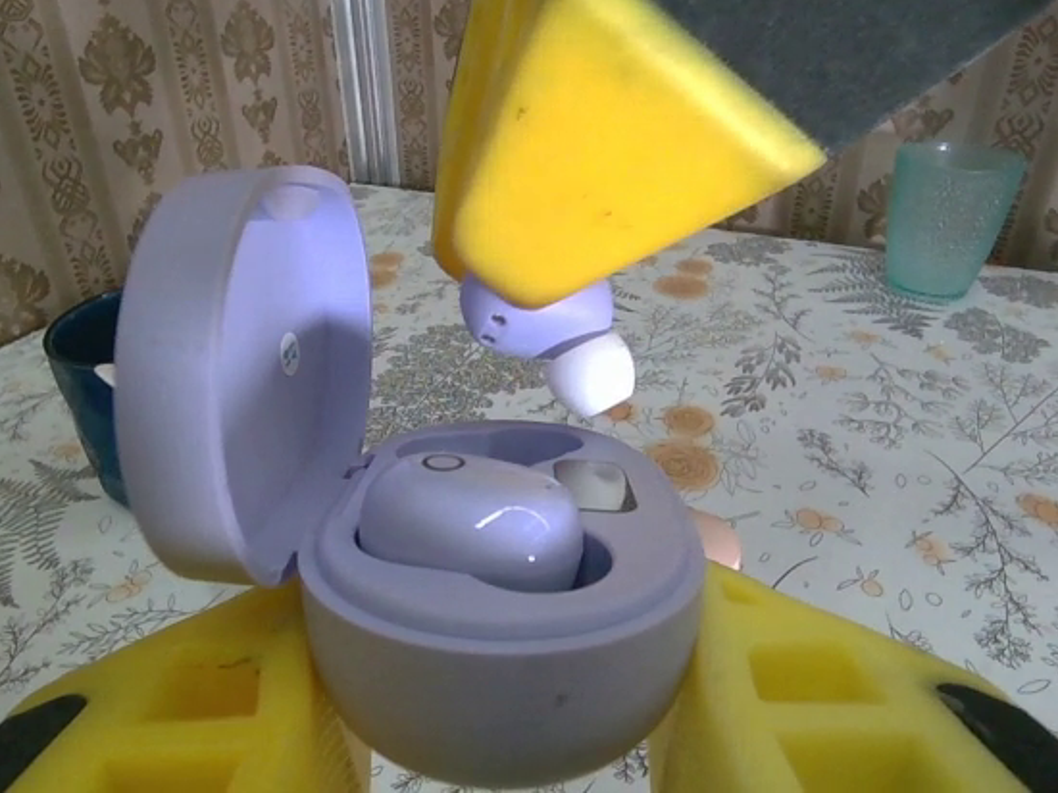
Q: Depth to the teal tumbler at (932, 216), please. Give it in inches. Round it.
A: About 20 inches from the camera.
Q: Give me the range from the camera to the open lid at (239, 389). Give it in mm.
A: Somewhere near 75 millimeters.
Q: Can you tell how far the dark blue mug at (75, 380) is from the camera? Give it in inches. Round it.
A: Looks like 12 inches.
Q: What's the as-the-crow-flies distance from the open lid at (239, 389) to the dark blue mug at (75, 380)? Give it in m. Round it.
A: Roughly 0.28 meters.
